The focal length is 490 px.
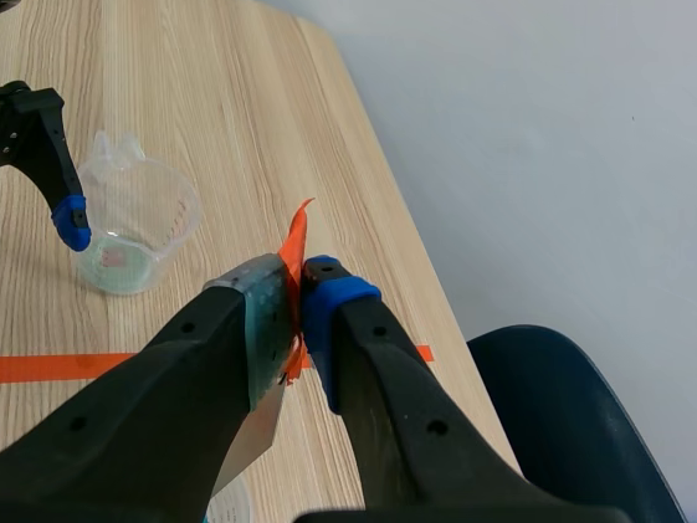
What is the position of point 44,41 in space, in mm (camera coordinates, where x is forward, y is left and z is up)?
(528, 336, 243)

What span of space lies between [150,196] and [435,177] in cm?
71.3

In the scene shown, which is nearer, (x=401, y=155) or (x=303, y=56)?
(x=303, y=56)

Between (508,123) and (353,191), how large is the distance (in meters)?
0.42

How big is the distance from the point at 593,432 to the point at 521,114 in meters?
0.59

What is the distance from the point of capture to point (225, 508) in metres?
0.29

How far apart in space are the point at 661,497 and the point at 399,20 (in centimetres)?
79.2

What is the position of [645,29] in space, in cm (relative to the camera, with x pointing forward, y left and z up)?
(76.5, -46.9, 36.8)

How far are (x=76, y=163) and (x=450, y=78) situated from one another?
2.179ft

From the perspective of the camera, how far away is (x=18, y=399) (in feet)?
1.06

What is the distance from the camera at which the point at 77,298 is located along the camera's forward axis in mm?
384

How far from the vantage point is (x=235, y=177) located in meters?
0.56

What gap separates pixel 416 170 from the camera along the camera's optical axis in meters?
1.02

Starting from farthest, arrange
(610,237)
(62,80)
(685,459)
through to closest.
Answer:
(685,459) > (610,237) > (62,80)

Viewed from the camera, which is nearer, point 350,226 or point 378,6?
point 350,226

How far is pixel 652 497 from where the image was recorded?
50.3cm

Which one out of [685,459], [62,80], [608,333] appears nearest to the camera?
[62,80]

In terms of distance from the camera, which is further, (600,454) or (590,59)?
(590,59)

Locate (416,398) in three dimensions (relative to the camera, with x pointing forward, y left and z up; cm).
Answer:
(7.2, -1.0, -2.0)

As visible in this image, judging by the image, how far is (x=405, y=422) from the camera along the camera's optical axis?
0.07 meters

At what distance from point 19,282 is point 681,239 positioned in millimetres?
1093

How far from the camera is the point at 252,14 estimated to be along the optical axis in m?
0.80

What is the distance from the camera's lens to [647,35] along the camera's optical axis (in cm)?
76.8
